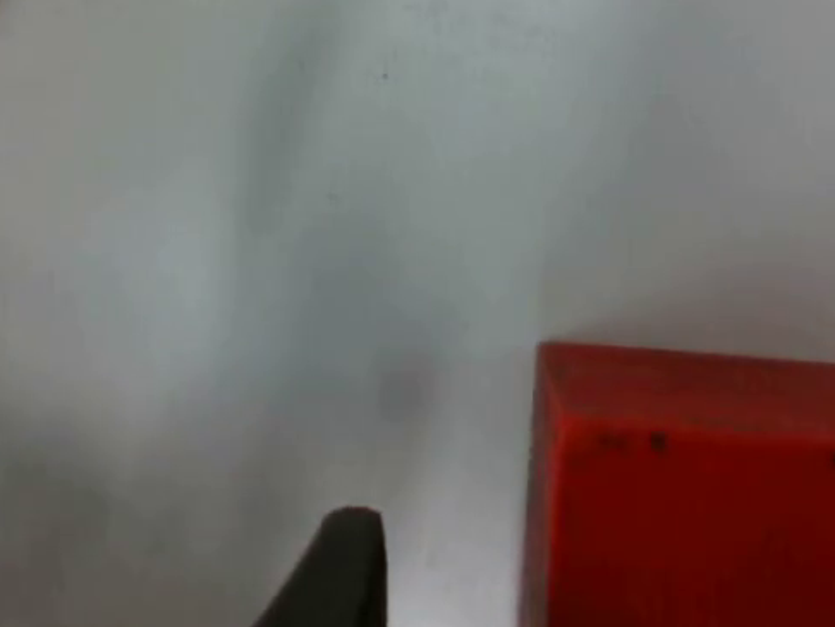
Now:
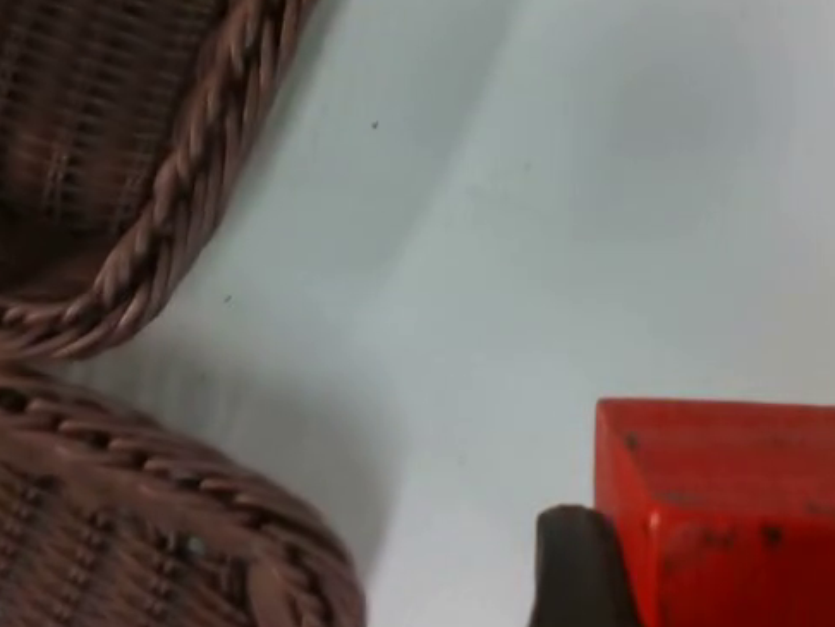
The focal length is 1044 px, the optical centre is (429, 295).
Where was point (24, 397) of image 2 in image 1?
out of view
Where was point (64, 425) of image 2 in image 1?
out of view
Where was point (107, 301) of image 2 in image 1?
out of view
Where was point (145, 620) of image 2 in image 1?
out of view
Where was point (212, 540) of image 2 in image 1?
out of view
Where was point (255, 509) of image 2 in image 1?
out of view
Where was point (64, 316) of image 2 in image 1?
out of view
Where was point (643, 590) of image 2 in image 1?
on the gripper
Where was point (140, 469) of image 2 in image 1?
out of view
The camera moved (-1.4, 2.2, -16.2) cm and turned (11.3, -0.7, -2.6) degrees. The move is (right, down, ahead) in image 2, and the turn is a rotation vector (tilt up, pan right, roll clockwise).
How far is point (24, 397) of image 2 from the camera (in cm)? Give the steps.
Match in image 1: out of view, so can't triangulate
Estimated depth: about 25.9 cm
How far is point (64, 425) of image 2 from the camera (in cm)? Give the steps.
Match in image 1: out of view, so can't triangulate
Estimated depth: about 25.5 cm
